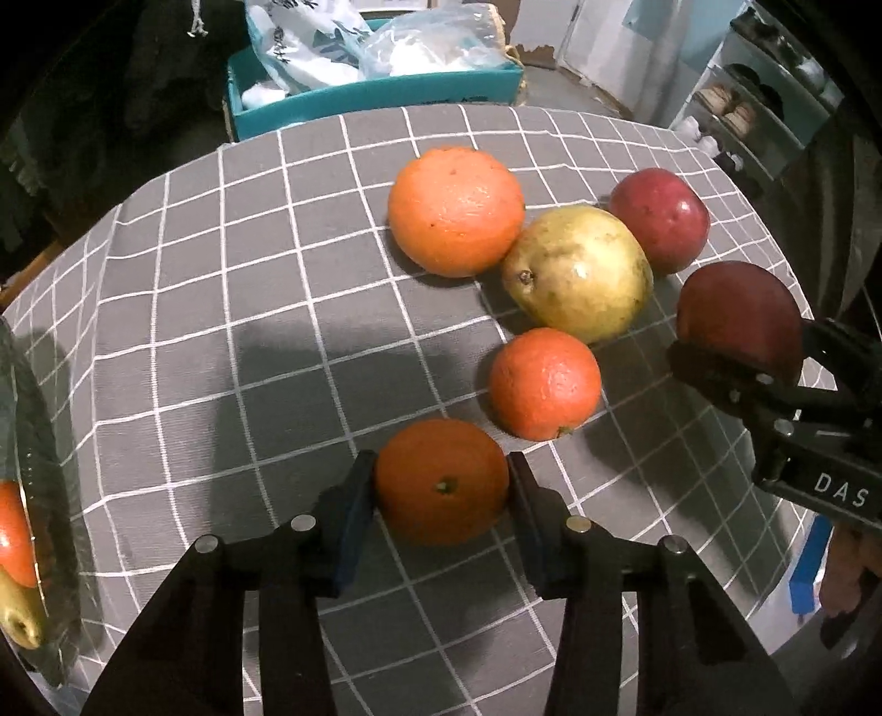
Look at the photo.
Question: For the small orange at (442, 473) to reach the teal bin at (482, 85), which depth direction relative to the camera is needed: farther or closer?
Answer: Farther.

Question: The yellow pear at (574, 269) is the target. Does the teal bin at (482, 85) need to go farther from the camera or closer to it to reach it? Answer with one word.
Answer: Closer.

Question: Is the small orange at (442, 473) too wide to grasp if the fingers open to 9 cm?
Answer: No.

